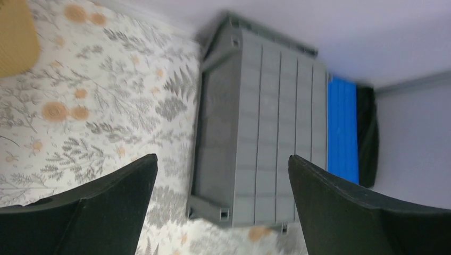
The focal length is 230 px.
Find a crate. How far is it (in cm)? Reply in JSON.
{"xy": [262, 124], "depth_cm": 45.2}
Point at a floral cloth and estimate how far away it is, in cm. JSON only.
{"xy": [98, 109], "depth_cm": 45.8}
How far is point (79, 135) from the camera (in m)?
0.44
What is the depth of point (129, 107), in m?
0.49
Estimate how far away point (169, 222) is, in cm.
50.3
